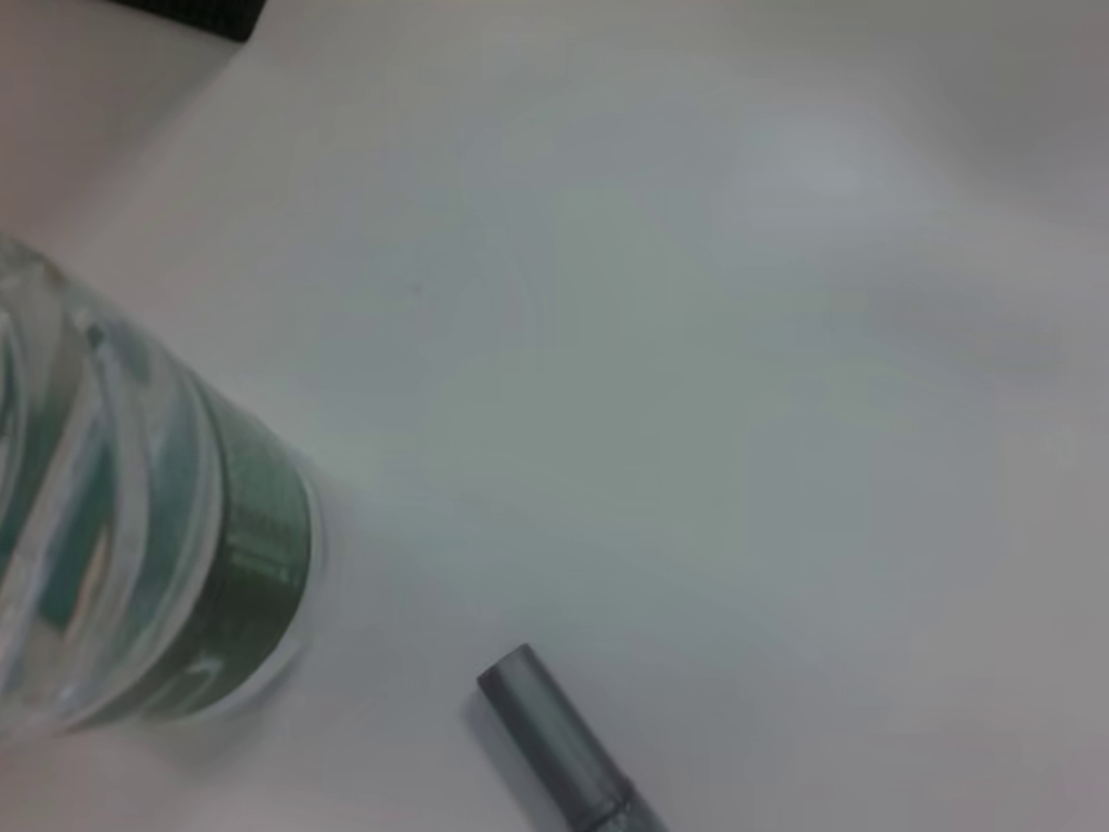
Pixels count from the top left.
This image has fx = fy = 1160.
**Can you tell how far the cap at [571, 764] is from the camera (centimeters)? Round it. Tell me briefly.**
From the viewpoint of this photo, the cap at [571, 764] is 21 cm away.

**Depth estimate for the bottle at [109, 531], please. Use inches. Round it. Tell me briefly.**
The bottle at [109, 531] lies at roughly 5 in from the camera.

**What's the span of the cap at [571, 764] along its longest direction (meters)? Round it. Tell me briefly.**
The longest visible dimension of the cap at [571, 764] is 0.03 m.

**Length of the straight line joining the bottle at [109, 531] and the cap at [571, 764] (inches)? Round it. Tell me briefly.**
As the crow flies, the bottle at [109, 531] to the cap at [571, 764] is 4 in.

